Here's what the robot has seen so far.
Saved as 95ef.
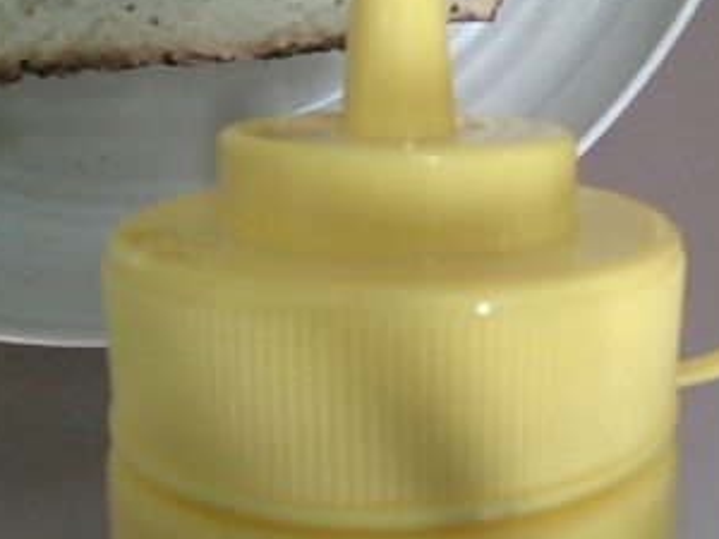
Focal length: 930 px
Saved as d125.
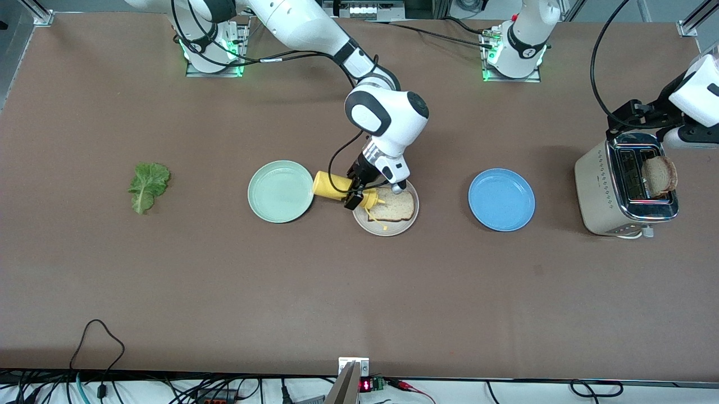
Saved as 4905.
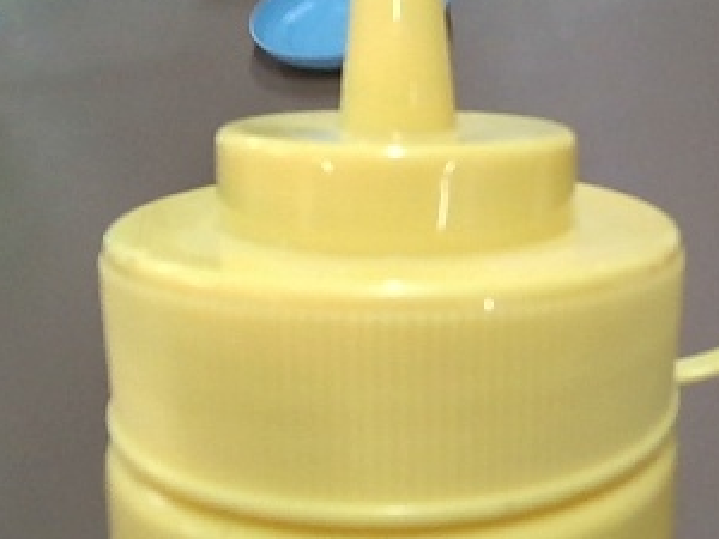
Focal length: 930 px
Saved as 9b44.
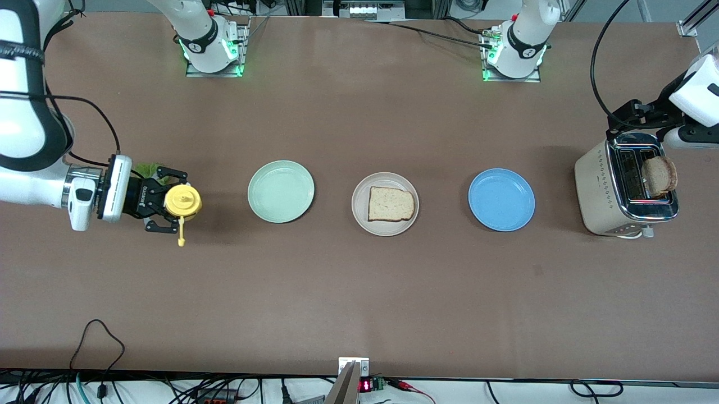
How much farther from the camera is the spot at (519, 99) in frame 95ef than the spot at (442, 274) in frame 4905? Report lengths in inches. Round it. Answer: 4 inches.
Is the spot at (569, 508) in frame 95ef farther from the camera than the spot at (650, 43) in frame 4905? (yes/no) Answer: No.
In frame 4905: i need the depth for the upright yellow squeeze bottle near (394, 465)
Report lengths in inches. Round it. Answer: 3 inches.
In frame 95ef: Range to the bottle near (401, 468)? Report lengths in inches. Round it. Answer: 3 inches.
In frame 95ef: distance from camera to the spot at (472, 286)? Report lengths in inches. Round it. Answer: 3 inches.
